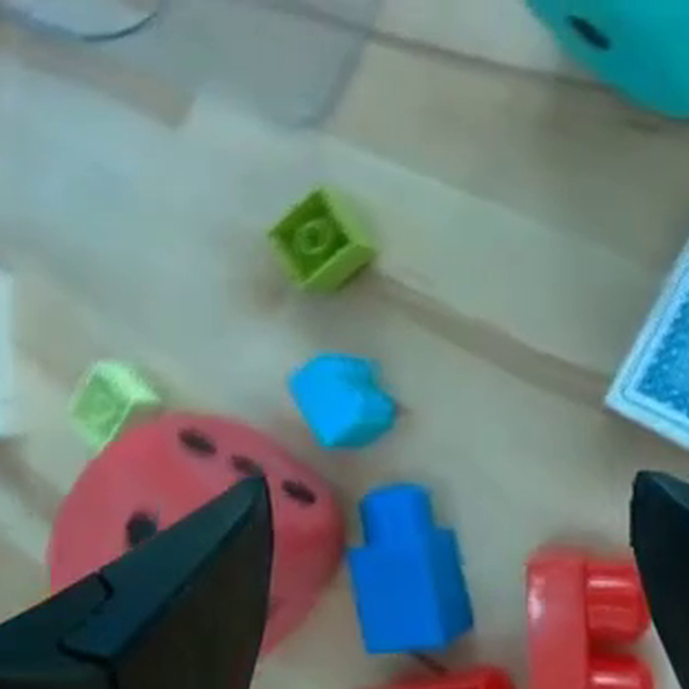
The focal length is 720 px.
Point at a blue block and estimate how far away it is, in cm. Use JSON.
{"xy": [407, 564], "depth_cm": 25.7}
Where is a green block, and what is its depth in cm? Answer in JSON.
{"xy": [323, 244], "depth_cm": 29.3}
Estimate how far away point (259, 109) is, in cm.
33.5
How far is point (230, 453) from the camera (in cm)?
27.7
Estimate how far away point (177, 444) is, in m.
0.260
